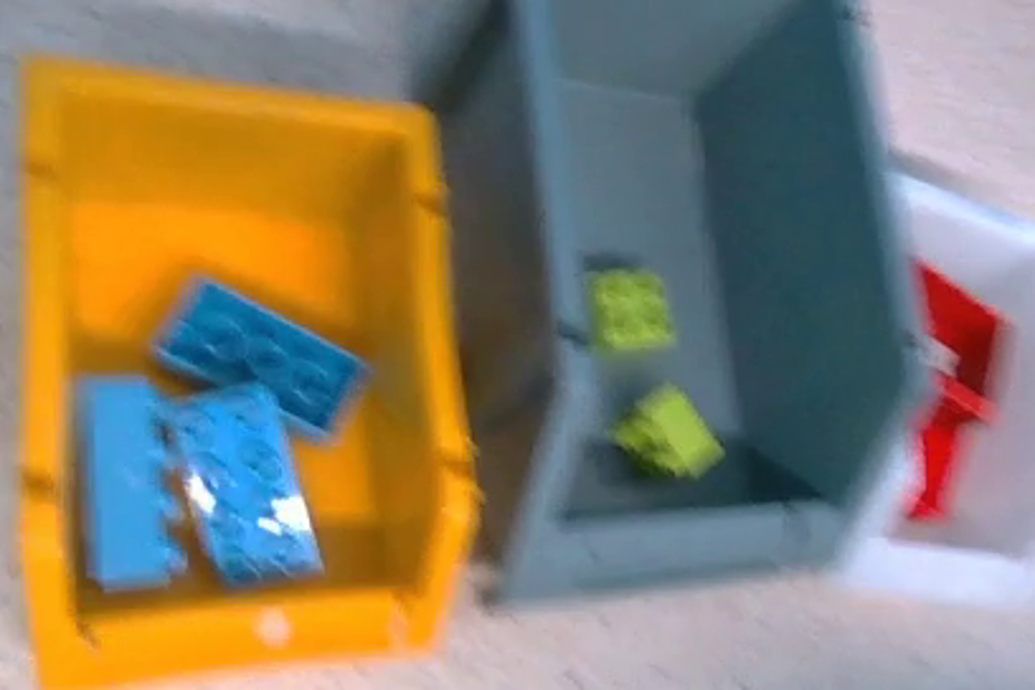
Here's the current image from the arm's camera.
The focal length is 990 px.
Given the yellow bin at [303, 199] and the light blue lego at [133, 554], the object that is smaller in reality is the light blue lego.
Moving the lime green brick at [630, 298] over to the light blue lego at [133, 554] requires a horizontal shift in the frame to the left.
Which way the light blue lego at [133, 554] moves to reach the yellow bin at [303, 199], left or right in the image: right.
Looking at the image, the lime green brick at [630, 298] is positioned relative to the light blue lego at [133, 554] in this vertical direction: up.
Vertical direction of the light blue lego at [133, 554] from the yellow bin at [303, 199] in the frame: down
